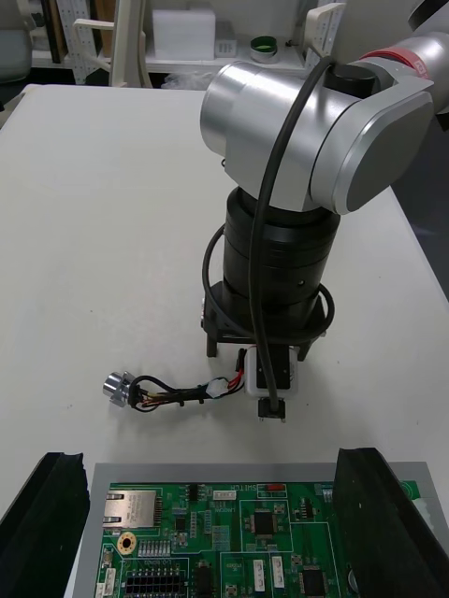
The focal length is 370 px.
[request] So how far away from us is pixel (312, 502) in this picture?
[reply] 7.7 inches.
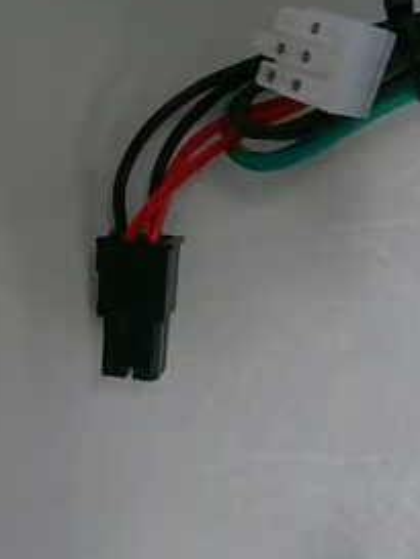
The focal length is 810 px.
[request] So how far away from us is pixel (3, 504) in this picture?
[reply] 6.5 inches.
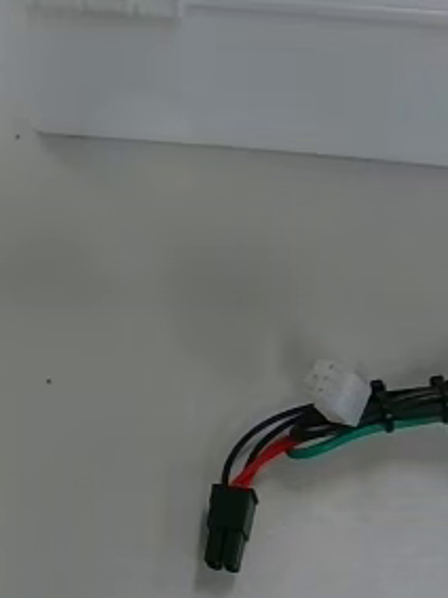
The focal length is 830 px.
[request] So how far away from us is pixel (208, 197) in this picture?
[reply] 13.2 inches.
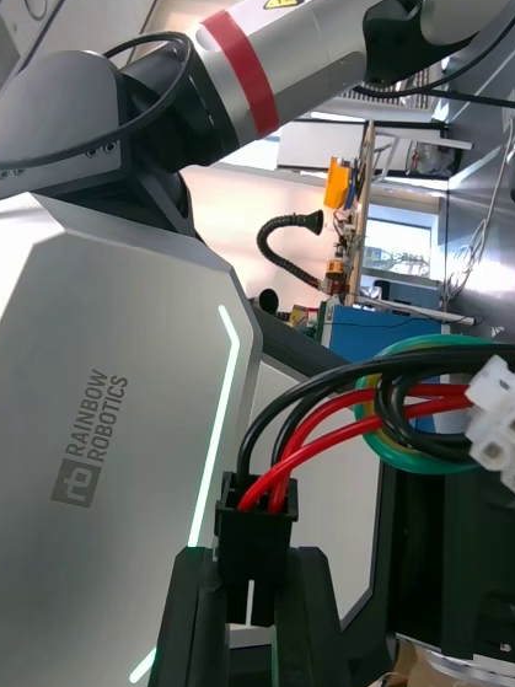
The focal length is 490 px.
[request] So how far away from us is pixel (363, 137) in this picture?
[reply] 131.6 inches.
